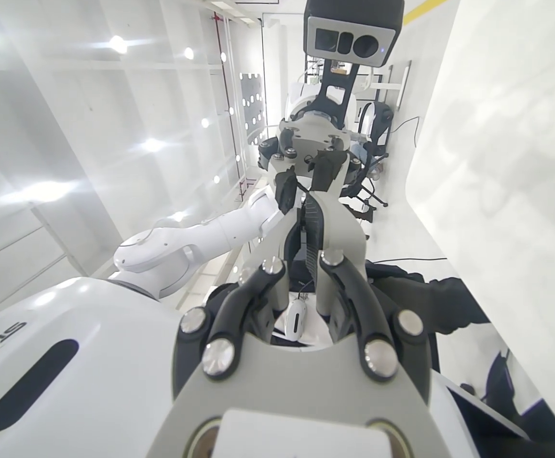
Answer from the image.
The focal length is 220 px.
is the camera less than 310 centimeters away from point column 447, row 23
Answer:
yep
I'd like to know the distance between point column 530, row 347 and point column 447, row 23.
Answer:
Somewhere around 233.4 centimeters.
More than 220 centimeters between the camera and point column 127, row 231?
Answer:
yep
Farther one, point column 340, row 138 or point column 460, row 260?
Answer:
Point column 460, row 260 is further.
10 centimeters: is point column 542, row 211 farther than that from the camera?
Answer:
yep
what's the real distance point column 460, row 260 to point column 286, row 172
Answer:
Just about 30.3 centimeters.
